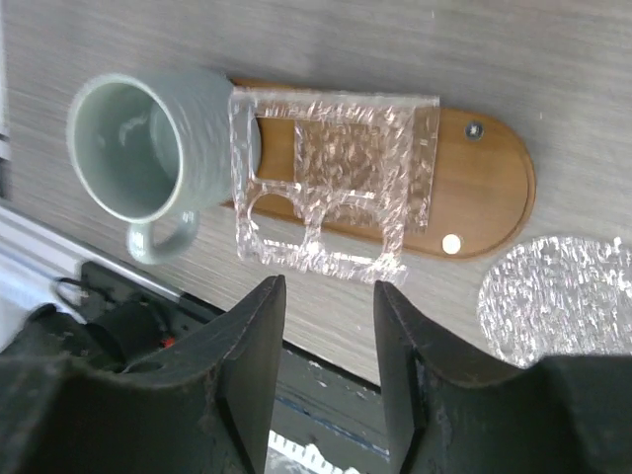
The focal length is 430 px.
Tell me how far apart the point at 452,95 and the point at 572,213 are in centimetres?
11.2

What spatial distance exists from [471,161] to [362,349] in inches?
7.49

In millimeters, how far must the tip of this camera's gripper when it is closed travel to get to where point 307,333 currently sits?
255

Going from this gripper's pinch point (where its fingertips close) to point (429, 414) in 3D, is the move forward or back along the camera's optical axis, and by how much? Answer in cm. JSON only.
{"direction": "back", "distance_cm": 8.6}

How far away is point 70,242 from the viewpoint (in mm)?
491

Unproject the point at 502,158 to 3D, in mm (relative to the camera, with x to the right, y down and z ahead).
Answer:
(115, -49, 259)

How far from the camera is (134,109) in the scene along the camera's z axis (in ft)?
1.019

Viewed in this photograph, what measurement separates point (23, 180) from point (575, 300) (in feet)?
1.851

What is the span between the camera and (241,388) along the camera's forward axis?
0.083 metres

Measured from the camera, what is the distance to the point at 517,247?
0.966 ft

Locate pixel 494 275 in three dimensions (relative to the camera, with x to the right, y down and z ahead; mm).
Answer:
(131, 28, 307)

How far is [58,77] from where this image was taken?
426mm

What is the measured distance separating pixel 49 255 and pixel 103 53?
0.830 ft

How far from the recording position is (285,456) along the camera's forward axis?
0.447 metres

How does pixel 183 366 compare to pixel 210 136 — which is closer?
pixel 183 366

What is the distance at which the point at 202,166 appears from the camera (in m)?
0.269

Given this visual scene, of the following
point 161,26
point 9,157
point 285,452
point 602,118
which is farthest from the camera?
point 9,157

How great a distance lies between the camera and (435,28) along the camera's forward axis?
10.86 inches

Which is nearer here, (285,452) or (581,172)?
(581,172)

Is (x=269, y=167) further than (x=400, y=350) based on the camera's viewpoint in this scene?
Yes

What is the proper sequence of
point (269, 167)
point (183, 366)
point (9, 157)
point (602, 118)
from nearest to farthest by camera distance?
1. point (183, 366)
2. point (602, 118)
3. point (269, 167)
4. point (9, 157)

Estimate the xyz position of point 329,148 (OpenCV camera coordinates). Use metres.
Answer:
(0.010, -0.062, 0.303)

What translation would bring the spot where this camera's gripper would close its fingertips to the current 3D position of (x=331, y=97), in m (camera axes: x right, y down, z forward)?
(0.004, -0.088, 0.067)

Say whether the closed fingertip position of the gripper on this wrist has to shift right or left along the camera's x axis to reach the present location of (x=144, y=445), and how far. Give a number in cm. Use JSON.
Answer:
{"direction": "left", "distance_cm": 2.3}

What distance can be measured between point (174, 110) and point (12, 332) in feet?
1.722

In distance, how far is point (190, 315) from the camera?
43.9cm

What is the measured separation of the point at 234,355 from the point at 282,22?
298mm
